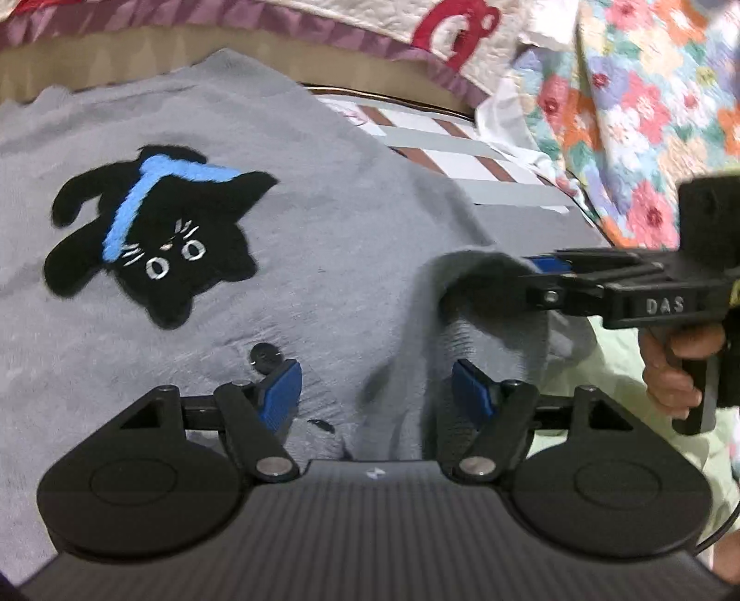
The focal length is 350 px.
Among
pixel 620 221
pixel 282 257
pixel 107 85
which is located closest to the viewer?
pixel 282 257

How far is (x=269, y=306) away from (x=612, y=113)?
87.8 centimetres

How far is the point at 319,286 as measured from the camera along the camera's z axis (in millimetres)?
233

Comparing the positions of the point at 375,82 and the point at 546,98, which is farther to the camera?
the point at 546,98

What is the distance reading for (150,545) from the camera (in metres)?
0.036

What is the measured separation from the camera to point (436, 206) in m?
0.339

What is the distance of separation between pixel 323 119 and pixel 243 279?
0.276 metres

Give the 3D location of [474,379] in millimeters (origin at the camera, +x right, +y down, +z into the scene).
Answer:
(33, 28, 108)

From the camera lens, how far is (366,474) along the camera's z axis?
62mm

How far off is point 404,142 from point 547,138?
47.1 cm

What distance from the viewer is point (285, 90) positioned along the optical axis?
40.8 cm

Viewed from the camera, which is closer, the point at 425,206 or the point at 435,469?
the point at 435,469

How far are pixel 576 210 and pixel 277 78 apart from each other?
2.088 feet

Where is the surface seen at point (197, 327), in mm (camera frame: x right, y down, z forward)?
(-100, 20, 182)

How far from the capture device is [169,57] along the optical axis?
0.340 m

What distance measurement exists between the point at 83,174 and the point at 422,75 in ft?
2.023

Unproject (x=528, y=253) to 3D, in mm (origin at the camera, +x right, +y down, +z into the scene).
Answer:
(198, -50, 410)

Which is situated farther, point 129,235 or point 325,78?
point 325,78

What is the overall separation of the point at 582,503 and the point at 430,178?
34.9cm

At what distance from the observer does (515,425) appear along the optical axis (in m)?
0.075

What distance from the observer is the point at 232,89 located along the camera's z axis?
0.361 metres

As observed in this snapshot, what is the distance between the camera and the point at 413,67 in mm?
565

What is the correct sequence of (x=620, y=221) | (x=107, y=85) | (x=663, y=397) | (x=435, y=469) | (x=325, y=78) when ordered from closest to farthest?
1. (x=435, y=469)
2. (x=663, y=397)
3. (x=107, y=85)
4. (x=325, y=78)
5. (x=620, y=221)
